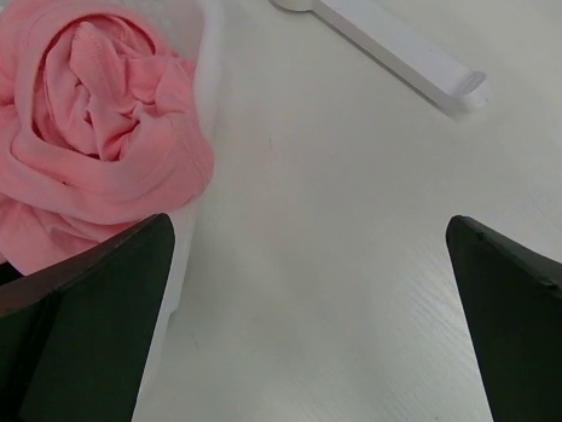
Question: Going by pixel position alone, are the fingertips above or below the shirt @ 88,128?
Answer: below

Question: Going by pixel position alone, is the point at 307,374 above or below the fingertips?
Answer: below

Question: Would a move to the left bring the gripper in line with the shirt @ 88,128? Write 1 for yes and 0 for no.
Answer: 1

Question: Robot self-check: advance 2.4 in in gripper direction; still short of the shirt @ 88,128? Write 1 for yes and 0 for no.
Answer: 1

